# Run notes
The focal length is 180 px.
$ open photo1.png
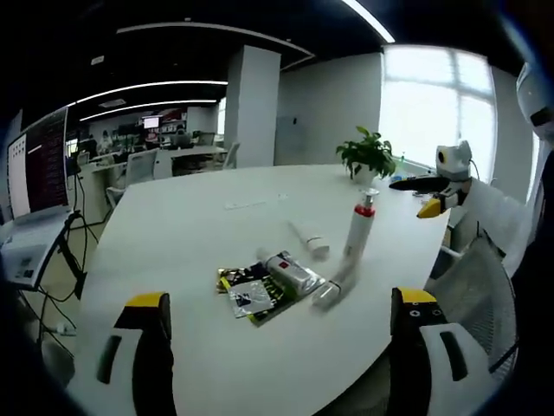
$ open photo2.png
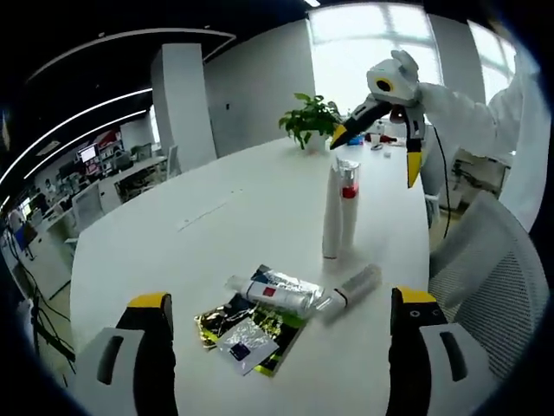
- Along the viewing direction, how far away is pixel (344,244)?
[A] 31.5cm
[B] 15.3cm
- A
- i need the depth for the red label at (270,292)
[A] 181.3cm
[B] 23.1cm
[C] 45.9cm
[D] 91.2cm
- B
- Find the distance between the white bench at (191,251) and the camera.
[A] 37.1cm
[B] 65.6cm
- A
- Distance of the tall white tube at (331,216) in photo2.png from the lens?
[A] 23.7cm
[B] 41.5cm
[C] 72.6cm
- A
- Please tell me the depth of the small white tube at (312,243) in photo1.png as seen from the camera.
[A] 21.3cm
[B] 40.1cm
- B
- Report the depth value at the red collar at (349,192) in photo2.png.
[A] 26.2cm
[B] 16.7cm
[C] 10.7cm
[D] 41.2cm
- A
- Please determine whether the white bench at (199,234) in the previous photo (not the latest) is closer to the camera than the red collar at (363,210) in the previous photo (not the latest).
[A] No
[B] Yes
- A
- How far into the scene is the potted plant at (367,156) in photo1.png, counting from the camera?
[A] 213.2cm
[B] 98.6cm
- B
